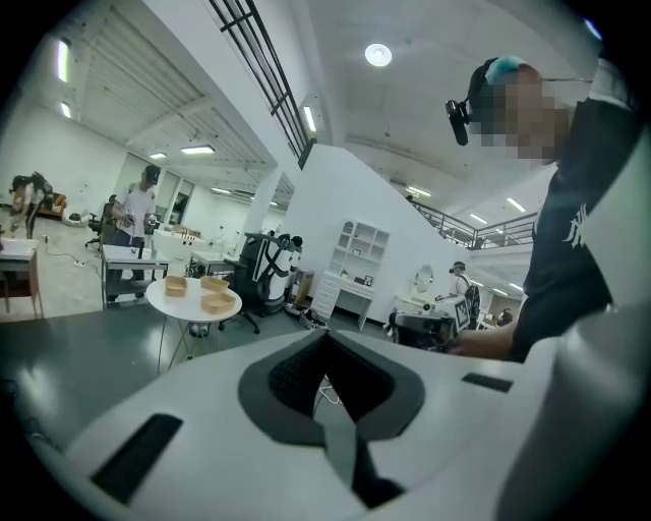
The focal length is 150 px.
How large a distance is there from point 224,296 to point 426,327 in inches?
33.18

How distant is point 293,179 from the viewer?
3.121 meters

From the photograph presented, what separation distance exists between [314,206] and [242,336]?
9.016 feet

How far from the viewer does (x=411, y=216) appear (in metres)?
2.950

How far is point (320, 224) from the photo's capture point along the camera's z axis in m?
3.174

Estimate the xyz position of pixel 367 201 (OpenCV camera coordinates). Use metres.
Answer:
(0.920, -1.171, 3.065)

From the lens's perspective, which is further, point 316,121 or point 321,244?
point 316,121

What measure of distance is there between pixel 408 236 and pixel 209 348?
3539mm

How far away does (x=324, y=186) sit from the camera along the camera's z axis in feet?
10.546

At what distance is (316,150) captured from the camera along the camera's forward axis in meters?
3.303

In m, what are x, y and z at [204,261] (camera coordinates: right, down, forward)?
(-1.616, 0.047, 1.791)

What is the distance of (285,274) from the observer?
219.8 centimetres

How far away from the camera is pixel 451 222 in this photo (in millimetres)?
4452

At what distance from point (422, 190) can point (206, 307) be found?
8.725m

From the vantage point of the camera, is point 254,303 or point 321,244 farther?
point 321,244

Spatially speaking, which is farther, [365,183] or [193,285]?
[365,183]

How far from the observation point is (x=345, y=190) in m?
3.139

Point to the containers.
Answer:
(216,302)
